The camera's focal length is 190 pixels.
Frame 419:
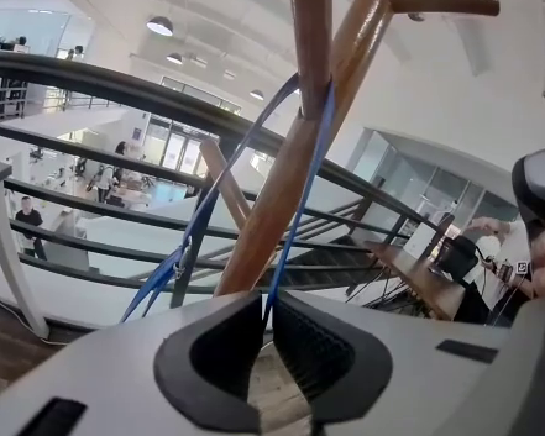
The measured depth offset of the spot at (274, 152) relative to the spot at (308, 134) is 0.482m.
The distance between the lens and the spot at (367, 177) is 4.441m.
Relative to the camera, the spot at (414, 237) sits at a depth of 1.197m.
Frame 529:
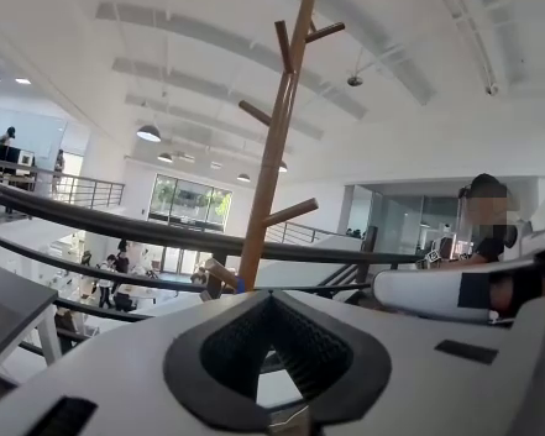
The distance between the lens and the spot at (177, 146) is 5.658m.
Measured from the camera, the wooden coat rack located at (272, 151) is 0.285m away.
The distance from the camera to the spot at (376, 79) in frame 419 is 3.137m.
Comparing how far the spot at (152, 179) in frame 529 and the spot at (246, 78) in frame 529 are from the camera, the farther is the spot at (152, 179) in frame 529.
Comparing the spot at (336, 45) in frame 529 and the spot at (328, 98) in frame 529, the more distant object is the spot at (328, 98) in frame 529.
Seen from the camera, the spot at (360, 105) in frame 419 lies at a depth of 3.569m.
